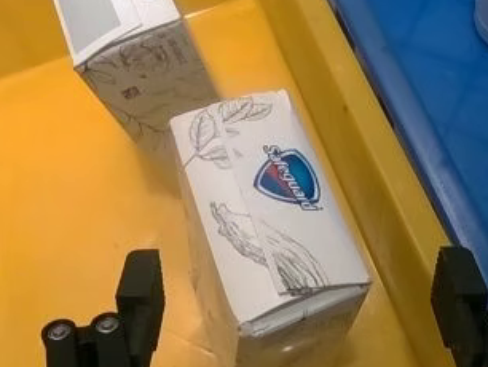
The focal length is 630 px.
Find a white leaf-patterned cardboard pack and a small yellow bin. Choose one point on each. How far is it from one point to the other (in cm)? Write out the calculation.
White leaf-patterned cardboard pack: pixel (126, 32), depth ≈ 18.1 cm
Small yellow bin: pixel (2, 198), depth ≈ 28.2 cm
Offset in the image plane ≈ 9.3 cm
Depth offset = 28.2 − 18.1 = 10.1 cm
Straight-line distance = √(offset in the image plane² + depth offset²) = √(9.3² + 10.1²) = 13.7 cm
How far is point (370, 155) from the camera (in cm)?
19.7
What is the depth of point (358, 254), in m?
0.144
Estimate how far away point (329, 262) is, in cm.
14.0
